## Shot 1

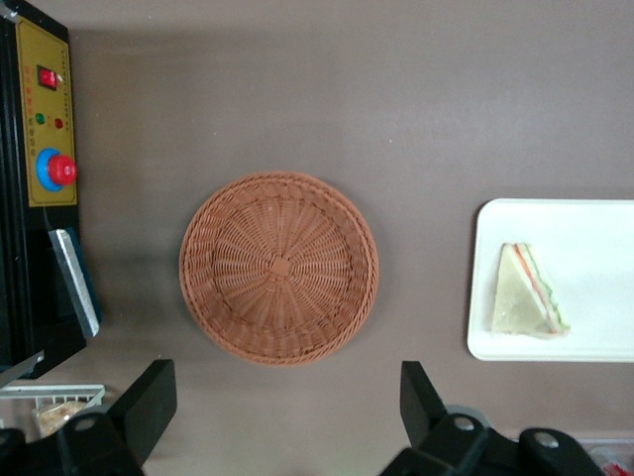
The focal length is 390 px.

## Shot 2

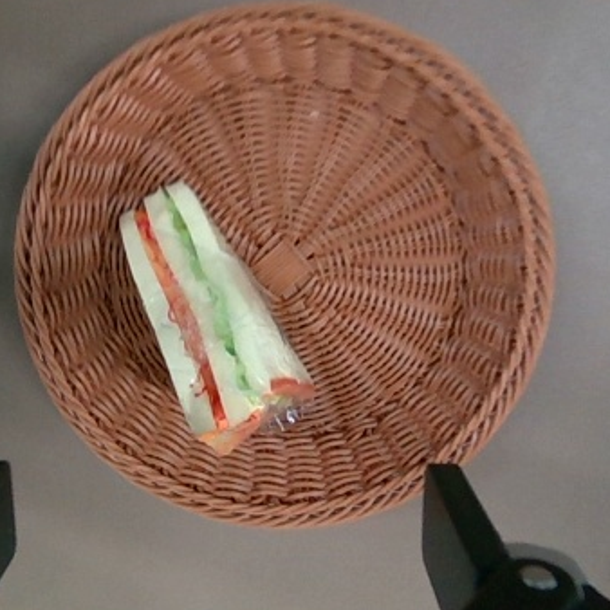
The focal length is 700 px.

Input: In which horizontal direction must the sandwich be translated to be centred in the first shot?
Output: left
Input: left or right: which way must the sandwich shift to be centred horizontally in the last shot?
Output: right
